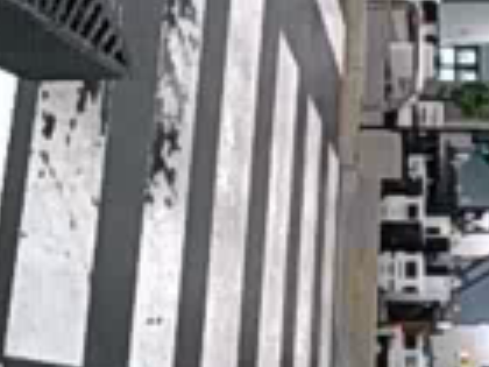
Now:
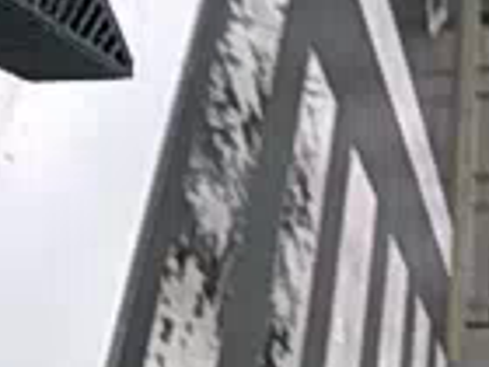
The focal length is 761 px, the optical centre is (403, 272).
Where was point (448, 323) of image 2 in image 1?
[340, 124]
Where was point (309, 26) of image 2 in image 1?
out of view
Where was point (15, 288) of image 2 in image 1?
out of view
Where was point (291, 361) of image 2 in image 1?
[181, 160]
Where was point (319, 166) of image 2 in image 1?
out of view
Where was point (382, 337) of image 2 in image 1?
[273, 137]
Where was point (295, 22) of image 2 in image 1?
out of view
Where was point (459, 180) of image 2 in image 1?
out of view
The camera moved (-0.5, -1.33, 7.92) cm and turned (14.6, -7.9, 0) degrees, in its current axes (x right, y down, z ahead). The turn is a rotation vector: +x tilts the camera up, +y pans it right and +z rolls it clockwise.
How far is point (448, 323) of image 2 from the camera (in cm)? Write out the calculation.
Same point in image 1: (340, 124)
Lens distortion: small
Corrected for the turn = (340, 124) rotated by (-14.6, 7.9, 0) degrees = (446, 320)
Shift in y = 320 − 323 = -3 px, too small to triangulate
Depth by eye ≈ 696.5 cm
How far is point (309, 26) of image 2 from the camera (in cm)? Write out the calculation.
Same point in image 1: out of view, so can't triangulate
Depth by eye ≈ 335.4 cm
